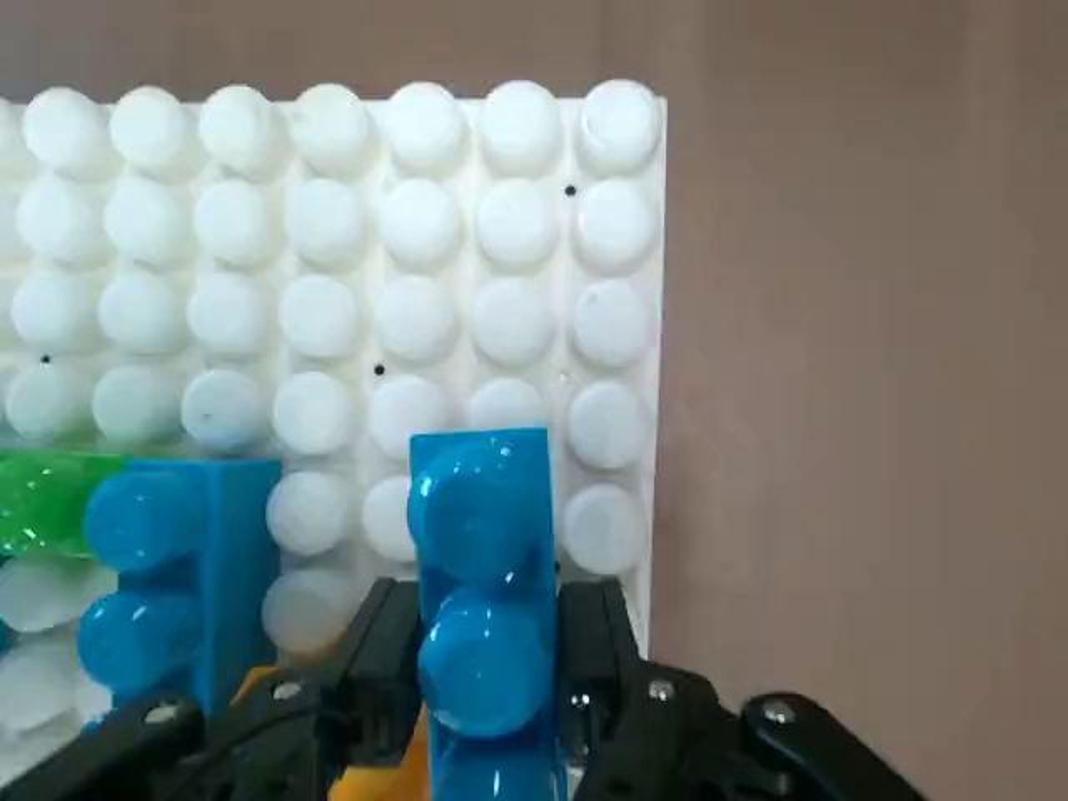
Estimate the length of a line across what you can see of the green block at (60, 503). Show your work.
Real size ≈ 2.9 cm
Endpoints: (60, 554), (62, 452)
Apparent size = √((62 - 60)² + (554 - 452)²) = 102 px
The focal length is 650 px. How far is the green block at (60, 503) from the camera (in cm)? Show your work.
Depth = focal length × real size / apparent size = 650 × 2.9 / 102 = 18.5 cm
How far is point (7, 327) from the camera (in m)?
0.22
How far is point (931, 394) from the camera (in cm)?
22.4
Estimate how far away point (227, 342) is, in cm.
21.0
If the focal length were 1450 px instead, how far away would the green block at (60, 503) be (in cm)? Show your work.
Depth = focal length × real size / apparent size = 1450 × 2.9 / 102 = 41.2 cm
